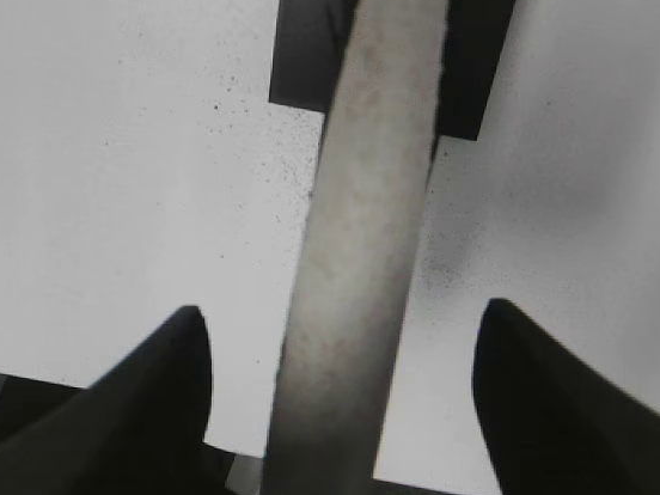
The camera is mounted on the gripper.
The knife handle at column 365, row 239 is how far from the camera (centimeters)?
8.1 cm

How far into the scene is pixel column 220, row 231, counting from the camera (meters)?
0.244 m

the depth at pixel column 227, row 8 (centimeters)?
20.3 cm

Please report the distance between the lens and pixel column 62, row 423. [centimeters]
8.0 cm

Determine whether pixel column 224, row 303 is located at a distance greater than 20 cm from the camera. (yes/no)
yes

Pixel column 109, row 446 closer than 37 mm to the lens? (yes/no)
no

